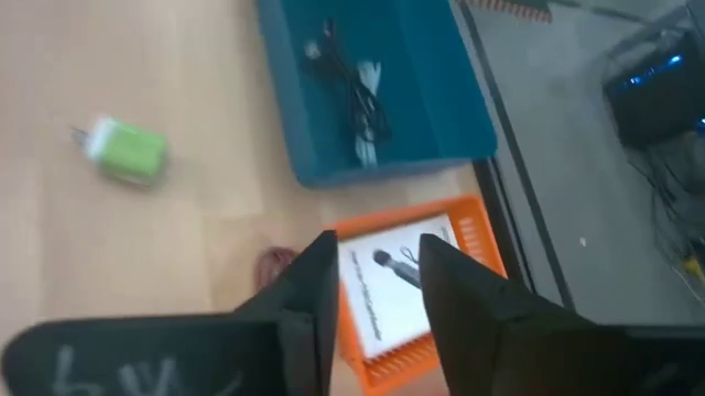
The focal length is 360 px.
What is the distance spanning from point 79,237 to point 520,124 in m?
2.080

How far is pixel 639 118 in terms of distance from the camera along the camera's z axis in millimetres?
2316

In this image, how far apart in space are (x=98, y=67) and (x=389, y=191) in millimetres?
256

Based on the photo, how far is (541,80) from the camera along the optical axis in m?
2.174

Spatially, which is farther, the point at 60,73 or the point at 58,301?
the point at 60,73

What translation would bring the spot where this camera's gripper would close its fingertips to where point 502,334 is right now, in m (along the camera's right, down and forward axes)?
(0.014, 0.005, -0.050)

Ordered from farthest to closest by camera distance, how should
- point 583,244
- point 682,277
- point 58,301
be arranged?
point 682,277 > point 583,244 > point 58,301

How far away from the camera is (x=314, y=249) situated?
0.295ft

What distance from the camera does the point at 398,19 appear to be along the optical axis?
416mm

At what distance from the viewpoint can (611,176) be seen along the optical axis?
218.2 cm

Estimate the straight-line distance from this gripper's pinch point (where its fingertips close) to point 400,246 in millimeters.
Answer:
186

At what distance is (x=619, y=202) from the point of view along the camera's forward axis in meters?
2.131

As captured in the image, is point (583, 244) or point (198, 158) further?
point (583, 244)

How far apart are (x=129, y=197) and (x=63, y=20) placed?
0.471 feet

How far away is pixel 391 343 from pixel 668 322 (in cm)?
251.0

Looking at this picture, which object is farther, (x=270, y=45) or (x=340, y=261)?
(x=270, y=45)

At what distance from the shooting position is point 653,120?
2.248m

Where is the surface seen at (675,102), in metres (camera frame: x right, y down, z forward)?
(1.976, -0.563, 2.167)

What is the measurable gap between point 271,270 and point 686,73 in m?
2.911

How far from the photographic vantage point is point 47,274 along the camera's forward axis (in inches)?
8.51

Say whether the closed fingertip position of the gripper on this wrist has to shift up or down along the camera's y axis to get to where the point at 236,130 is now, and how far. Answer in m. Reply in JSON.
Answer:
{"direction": "up", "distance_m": 0.072}

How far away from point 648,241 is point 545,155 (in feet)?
2.933

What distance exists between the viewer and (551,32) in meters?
2.401

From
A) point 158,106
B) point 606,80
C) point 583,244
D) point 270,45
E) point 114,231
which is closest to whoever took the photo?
point 114,231

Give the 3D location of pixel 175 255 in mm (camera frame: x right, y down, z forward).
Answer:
(-124, 43, 250)

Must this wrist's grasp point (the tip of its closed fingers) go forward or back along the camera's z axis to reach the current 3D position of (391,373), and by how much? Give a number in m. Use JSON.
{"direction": "forward", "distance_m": 0.128}

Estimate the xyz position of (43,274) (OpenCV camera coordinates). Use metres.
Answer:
(-0.188, 0.048, 0.215)
